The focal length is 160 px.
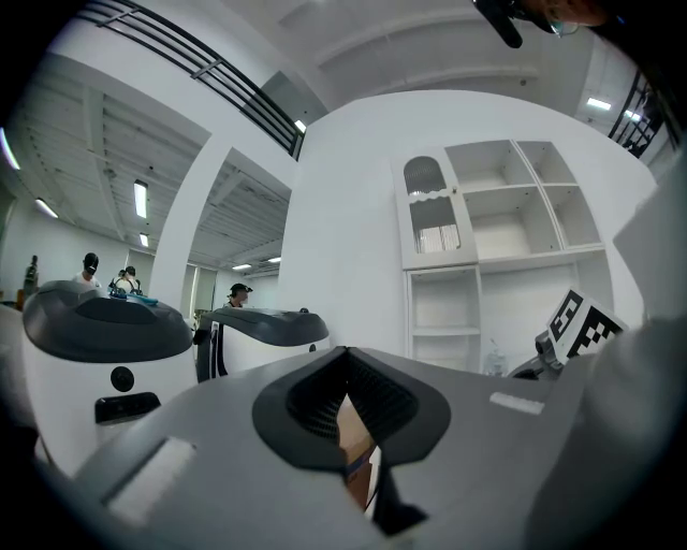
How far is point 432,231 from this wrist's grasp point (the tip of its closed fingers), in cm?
64.5

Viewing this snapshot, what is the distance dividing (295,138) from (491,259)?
2668mm

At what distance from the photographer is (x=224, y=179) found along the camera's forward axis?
1574mm

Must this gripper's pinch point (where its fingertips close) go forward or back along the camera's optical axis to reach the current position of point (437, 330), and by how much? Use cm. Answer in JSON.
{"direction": "forward", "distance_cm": 45.7}

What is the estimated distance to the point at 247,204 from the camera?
2146 millimetres

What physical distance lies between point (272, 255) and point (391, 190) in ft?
12.19

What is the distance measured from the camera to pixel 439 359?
0.67 metres

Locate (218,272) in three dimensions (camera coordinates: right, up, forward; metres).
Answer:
(-4.777, -0.004, 5.149)

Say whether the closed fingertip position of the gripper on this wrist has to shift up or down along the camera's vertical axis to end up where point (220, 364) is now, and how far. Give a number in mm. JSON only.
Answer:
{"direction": "down", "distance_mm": 316}

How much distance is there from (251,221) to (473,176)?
10.343 ft

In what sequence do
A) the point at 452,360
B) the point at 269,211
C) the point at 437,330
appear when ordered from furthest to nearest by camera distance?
the point at 269,211, the point at 452,360, the point at 437,330

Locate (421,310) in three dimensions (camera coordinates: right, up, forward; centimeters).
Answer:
(39.3, -20.3, 78.8)

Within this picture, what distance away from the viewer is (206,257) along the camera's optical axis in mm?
4229

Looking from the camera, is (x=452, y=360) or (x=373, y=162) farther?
(x=373, y=162)

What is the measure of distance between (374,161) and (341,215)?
510mm

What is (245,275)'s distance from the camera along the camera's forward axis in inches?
230.34

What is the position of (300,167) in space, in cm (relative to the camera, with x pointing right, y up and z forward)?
(-53.6, 122.9, 165.7)

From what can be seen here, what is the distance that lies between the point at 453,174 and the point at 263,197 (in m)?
2.27

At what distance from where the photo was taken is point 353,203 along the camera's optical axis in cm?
112.2

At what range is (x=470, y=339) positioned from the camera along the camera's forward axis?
58.3cm

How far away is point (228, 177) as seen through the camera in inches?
60.51

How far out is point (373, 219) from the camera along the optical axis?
101.2 centimetres

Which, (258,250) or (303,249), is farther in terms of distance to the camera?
(258,250)

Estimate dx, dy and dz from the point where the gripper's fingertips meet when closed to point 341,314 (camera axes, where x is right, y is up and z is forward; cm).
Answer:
(-3.4, -21.2, 88.9)

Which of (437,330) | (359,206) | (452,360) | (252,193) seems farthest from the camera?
(252,193)

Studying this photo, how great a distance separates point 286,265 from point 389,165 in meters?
1.16

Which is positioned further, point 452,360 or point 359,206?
point 359,206
